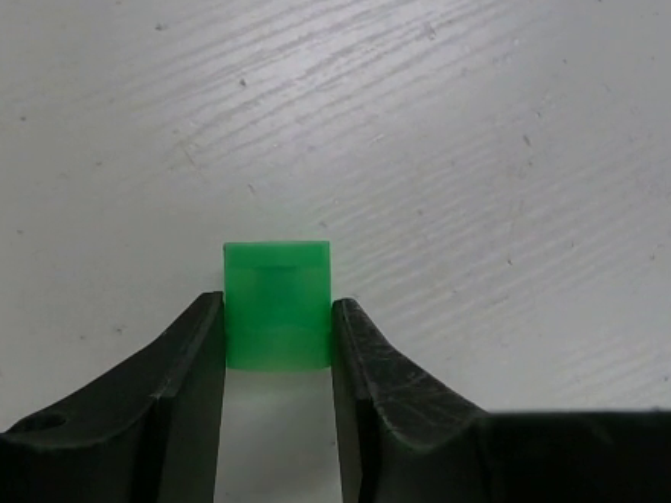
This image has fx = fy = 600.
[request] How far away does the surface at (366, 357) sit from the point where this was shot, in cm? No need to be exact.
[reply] Approx. 10 cm
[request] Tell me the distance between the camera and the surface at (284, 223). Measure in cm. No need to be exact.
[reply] Approx. 16 cm
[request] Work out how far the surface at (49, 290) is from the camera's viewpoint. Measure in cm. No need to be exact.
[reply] Approx. 16 cm
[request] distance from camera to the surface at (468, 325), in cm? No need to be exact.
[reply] Approx. 17 cm
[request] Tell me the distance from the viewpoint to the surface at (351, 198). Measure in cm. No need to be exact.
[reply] Approx. 16 cm
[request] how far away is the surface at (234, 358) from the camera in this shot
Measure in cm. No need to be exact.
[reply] Approx. 14 cm
